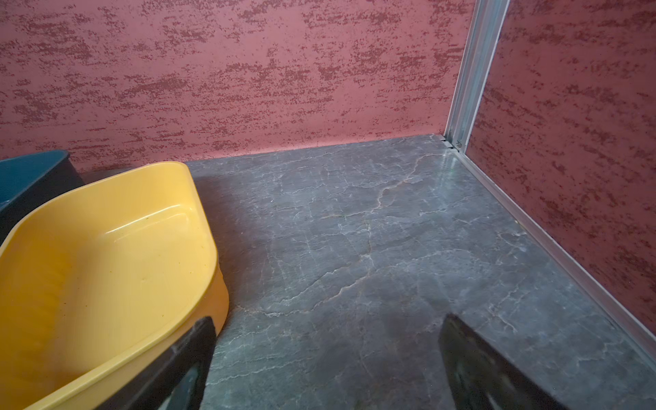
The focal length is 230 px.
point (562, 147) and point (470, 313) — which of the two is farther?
point (562, 147)

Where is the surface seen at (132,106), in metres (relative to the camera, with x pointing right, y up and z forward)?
(-0.341, 0.153, 0.411)

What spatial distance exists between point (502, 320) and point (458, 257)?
0.06 meters

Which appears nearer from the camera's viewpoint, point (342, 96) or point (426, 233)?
point (426, 233)

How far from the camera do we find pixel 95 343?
19.6 cm

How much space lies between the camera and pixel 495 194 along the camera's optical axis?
29.6cm

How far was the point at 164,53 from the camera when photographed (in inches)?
14.39

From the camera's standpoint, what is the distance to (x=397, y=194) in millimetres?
315

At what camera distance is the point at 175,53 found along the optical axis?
0.37m

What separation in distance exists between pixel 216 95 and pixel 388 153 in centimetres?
31.5

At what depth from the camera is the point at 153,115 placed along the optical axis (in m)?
0.42

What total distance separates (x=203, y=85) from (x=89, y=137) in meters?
0.26

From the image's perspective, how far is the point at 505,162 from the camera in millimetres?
368

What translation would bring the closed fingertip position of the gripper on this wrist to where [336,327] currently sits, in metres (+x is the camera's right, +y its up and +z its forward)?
(0.011, -0.052, 0.101)

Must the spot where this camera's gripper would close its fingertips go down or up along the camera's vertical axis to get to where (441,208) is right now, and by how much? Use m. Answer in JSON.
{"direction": "up", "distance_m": 0.038}

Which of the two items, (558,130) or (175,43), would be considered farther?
(175,43)

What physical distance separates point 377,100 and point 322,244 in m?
0.29

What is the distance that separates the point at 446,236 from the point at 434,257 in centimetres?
3.3

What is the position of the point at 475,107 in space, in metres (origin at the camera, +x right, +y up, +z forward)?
(0.275, 0.155, 0.419)

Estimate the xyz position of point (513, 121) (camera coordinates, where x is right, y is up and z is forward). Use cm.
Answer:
(28.3, 10.7, 34.4)

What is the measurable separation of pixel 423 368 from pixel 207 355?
0.503ft

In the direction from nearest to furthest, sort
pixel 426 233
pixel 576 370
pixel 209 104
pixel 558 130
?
pixel 576 370, pixel 426 233, pixel 558 130, pixel 209 104

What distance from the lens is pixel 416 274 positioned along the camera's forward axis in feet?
0.74

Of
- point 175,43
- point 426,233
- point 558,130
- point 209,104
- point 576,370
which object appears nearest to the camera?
point 576,370

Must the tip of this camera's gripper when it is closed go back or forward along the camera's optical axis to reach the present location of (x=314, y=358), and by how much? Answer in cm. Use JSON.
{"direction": "forward", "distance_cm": 8.5}

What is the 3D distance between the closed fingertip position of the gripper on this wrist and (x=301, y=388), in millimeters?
106

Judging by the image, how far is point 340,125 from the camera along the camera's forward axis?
45.4cm
